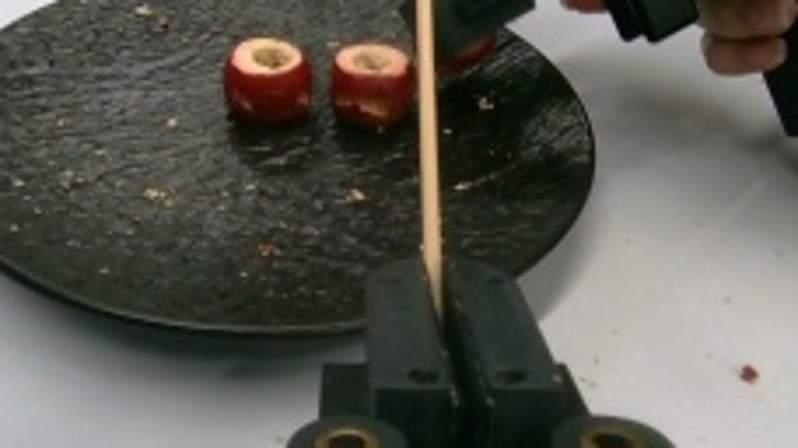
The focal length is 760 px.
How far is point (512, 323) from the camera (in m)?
0.089
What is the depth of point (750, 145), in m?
0.293
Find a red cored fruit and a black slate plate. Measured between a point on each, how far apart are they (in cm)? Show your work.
Red cored fruit: at (267, 68), depth ~ 25.1 cm
Black slate plate: at (201, 222), depth ~ 22.0 cm
Gap in the image plane ~ 5.5 cm
Depth gap = 25.1 - 22.0 = 3.1 cm
Total distance = sqrt(gap in the image plane**2 + depth gap**2) = sqrt(5.5**2 + 3.1**2) = 6.3 cm
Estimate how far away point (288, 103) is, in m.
0.256
